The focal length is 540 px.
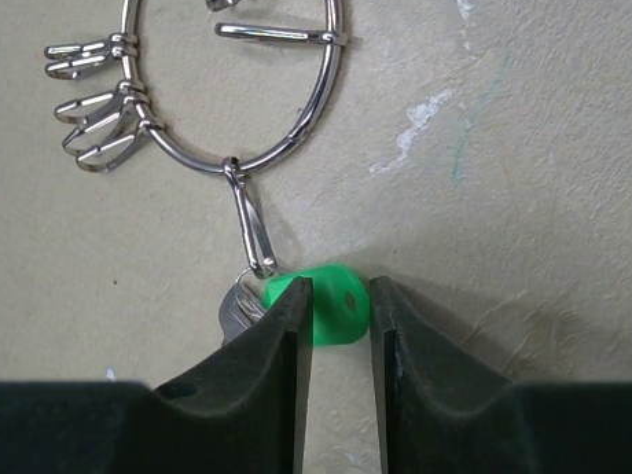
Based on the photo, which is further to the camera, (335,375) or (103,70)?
(103,70)

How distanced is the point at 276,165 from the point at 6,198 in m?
0.146

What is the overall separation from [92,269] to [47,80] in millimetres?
76

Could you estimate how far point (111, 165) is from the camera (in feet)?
0.658

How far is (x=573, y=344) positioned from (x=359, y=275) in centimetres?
5.9

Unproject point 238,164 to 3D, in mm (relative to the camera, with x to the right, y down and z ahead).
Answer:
(-24, -23, 169)

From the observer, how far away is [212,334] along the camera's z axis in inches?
7.50

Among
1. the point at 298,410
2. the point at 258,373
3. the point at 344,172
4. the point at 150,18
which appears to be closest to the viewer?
the point at 258,373

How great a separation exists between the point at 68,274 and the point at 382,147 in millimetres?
151

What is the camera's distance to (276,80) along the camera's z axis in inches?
6.26

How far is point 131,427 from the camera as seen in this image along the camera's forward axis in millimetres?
40

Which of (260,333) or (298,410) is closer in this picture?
(260,333)

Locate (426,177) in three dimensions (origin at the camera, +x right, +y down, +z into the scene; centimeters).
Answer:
(2.9, -1.6, 14.0)

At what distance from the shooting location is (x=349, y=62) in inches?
5.75

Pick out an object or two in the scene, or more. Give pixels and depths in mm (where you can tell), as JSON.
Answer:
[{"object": "ring", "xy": [305, 127]}, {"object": "green key", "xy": [337, 318], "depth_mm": 150}, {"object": "thin round silver wire keyring", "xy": [334, 37]}]

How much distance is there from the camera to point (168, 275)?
0.645 feet

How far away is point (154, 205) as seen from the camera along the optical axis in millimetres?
194

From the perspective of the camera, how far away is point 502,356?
0.451 feet
